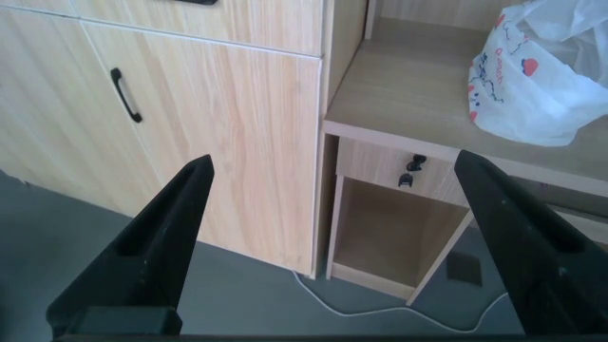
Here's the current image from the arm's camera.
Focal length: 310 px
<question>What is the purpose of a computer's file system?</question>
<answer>A file system organizes how data is stored, named and retrieved on a storage device.</answer>
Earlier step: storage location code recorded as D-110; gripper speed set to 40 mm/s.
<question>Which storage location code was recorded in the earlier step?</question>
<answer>D-110</answer>
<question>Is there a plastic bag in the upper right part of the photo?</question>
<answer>Yes, there is.</answer>
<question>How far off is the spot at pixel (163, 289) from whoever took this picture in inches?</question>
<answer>In camera coordinates, the spot at pixel (163, 289) has a depth of 3.4 inches.</answer>
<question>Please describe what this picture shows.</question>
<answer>Two dark gripper fingers extend into a view of light wood-grain furniture with black handles, a white plastic bag on a wooden surface, and a pale cable on a grey floor.</answer>
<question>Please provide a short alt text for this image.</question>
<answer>A gripper's view of light wooden furniture and a white plastic bag above a grey floor.</answer>
